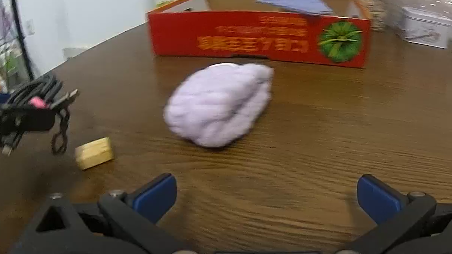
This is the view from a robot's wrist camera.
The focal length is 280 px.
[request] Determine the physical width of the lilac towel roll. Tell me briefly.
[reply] Approximately 72 mm.
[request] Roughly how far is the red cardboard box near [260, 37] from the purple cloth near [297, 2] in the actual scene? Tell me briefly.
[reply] About 71 mm.
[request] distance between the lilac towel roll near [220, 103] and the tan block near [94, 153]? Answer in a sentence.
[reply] That's roughly 115 mm.
